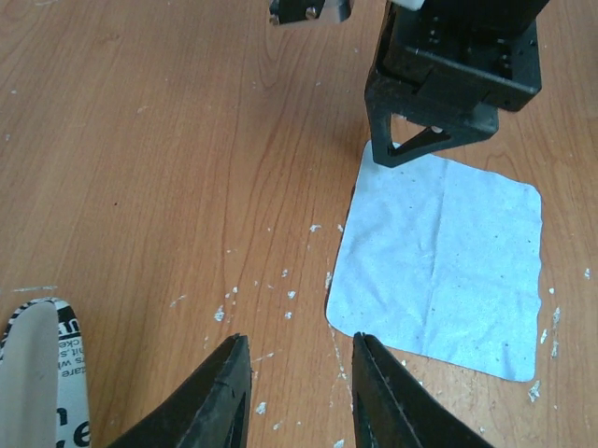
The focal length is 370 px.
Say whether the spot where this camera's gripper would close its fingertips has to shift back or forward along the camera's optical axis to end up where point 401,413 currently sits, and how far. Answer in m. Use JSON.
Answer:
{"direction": "back", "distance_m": 0.036}

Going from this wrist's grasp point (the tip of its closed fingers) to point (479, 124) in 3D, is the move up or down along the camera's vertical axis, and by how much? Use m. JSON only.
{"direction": "up", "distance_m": 0.083}

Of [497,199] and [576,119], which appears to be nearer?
[497,199]

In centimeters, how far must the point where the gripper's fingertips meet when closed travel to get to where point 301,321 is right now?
12.4

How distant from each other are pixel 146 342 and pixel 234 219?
0.087 m

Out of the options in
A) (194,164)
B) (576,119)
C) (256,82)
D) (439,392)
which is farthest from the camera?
(576,119)

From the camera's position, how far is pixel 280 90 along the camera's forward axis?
271 mm

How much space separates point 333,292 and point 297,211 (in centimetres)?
5.7

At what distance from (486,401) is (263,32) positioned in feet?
0.988

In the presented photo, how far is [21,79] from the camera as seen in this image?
0.818ft

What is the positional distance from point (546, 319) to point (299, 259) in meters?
0.165

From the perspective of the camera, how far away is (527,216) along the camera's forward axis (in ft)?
0.846

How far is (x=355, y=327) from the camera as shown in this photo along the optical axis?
0.218 metres

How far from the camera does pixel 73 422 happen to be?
0.156 meters

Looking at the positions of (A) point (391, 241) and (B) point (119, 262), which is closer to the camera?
(B) point (119, 262)

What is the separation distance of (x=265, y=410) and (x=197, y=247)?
101mm

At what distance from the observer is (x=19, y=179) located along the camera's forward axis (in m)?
0.226

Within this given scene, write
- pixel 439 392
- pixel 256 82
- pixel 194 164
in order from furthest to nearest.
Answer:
pixel 256 82, pixel 194 164, pixel 439 392

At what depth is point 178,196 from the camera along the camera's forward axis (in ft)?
0.768

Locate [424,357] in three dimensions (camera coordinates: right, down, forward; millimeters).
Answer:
(77, 79, 218)

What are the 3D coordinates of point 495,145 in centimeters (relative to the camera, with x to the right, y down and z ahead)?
(15.2, -6.1, 27.6)

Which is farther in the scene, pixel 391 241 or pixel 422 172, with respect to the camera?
pixel 422 172

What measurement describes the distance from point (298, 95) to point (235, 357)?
0.748 ft

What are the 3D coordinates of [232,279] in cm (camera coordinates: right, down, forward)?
(-3.8, 3.3, 22.0)

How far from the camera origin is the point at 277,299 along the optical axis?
22.0 cm

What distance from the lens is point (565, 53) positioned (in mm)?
318

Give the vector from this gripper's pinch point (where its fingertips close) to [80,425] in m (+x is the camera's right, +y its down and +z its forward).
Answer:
(-0.094, 0.052, 0.062)
